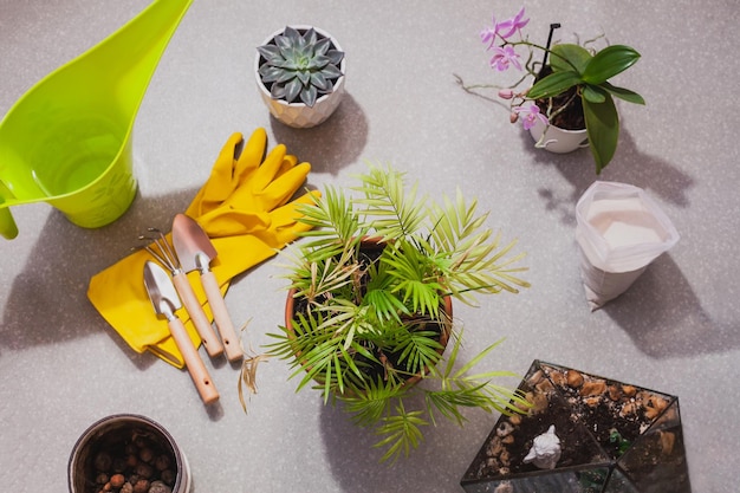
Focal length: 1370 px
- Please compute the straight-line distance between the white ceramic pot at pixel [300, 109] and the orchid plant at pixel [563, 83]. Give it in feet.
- 1 foot
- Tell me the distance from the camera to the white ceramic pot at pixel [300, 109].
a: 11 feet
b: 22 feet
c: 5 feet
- c
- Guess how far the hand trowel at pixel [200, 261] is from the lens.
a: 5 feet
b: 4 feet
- a
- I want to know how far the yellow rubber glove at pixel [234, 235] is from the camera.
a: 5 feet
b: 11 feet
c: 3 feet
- a
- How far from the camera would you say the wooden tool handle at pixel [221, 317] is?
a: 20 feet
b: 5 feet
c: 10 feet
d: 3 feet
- b
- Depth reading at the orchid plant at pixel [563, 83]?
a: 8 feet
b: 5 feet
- b
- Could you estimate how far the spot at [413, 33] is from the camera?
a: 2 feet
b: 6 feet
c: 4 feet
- b
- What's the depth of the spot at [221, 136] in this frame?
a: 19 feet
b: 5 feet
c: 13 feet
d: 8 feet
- b
